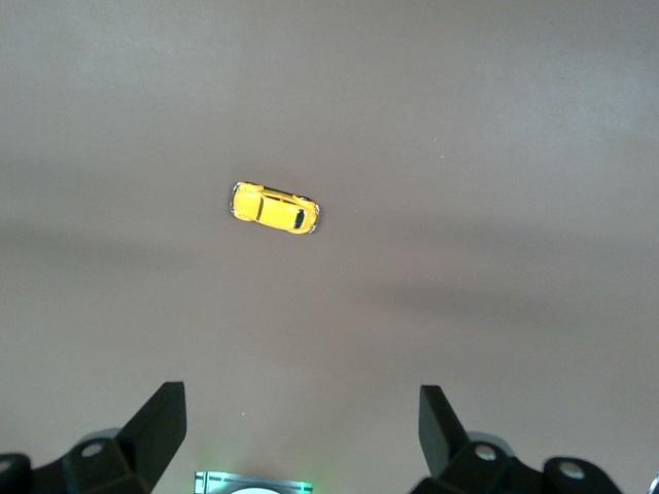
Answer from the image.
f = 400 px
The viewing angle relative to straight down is 17 deg.
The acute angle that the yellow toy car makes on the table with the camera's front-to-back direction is 74 deg.
